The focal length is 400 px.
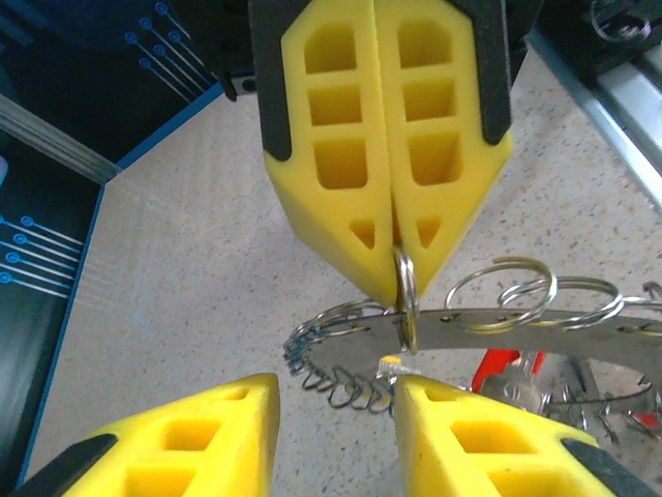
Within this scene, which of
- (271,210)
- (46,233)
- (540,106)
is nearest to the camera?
(540,106)

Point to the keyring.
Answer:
(497, 329)

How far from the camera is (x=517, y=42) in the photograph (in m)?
0.124

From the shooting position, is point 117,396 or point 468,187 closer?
point 468,187

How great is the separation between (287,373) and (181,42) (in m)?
0.573

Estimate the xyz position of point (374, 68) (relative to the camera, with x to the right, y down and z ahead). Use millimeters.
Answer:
(9, -35, 79)

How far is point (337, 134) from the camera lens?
80 millimetres

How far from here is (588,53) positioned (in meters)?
0.297

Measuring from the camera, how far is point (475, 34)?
0.258 feet

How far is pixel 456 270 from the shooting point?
0.953 ft

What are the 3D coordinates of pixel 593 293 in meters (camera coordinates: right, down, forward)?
(0.155, 0.027, 0.236)

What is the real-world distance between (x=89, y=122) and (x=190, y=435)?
2.756 feet

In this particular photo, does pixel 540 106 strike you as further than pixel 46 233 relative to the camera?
No

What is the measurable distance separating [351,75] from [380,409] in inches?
9.76

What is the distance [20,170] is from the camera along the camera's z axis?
694 millimetres

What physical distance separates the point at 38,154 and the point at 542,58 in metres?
0.821

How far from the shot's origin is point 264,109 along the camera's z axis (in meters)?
0.081

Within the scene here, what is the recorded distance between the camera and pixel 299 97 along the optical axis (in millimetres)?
80
